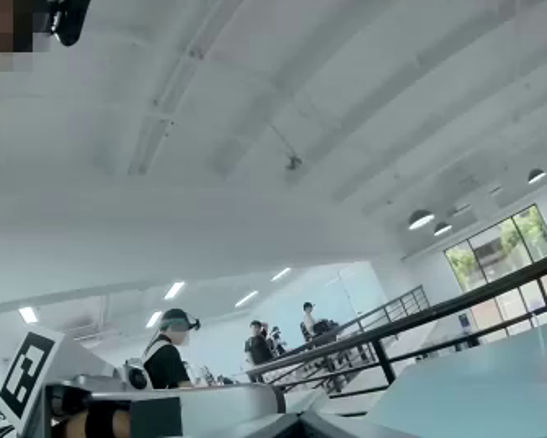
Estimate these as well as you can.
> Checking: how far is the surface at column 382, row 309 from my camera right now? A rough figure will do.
Roughly 528 centimetres from the viewpoint.
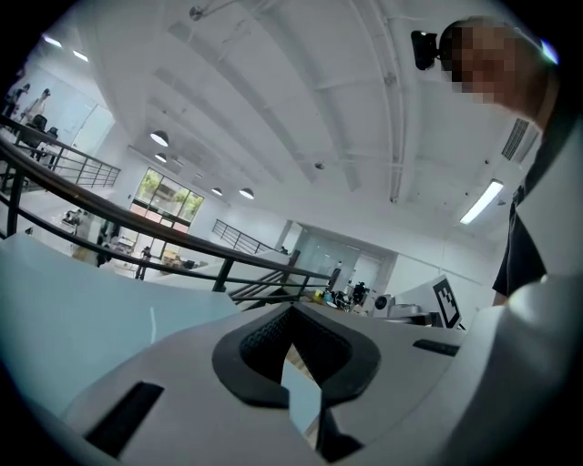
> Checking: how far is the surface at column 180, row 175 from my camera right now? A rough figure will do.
Roughly 507 centimetres from the viewpoint.
